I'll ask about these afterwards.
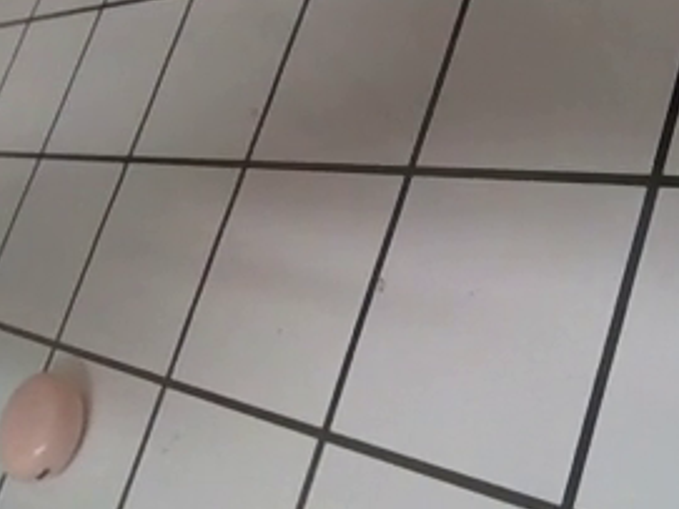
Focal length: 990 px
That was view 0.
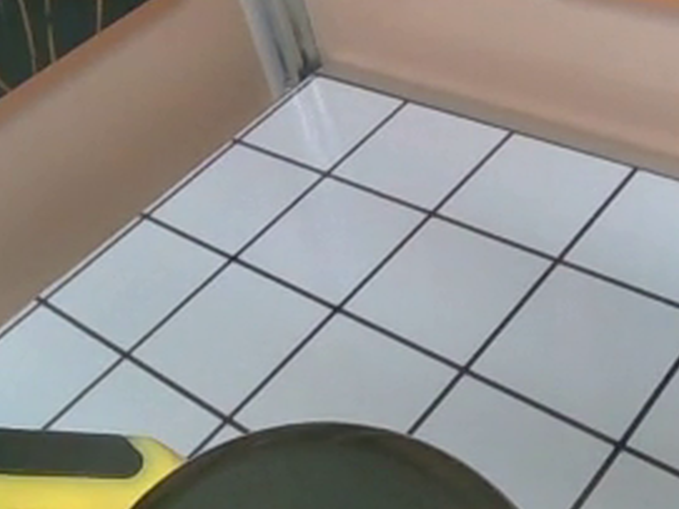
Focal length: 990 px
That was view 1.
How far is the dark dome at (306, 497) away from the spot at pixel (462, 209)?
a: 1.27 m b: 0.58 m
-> b
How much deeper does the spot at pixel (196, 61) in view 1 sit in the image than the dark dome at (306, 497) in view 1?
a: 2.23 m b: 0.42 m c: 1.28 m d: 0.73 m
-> d
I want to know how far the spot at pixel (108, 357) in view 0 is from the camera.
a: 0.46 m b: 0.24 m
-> a
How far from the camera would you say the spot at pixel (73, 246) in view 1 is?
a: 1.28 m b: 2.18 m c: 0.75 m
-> c
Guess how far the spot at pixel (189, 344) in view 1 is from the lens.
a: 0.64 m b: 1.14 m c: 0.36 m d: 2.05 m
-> a
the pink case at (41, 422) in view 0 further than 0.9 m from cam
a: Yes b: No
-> b
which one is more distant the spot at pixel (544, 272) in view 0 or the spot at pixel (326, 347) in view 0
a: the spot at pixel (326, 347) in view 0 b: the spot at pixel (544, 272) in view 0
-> a
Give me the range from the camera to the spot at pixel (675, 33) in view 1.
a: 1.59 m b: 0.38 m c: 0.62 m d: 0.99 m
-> c
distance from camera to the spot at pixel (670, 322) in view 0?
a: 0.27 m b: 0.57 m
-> a
